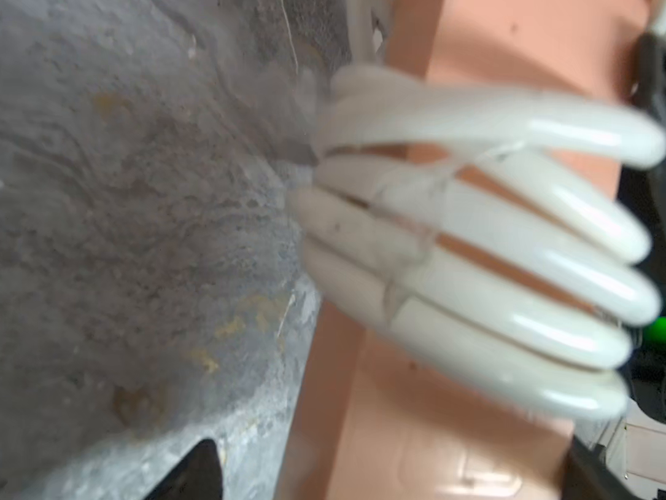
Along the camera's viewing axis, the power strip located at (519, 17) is 6cm out.
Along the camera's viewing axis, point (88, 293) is 11cm out.
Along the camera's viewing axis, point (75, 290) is 11cm out.
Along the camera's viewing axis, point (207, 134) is 12cm out.
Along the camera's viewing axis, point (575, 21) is 6cm out.
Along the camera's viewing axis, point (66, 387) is 11cm out.
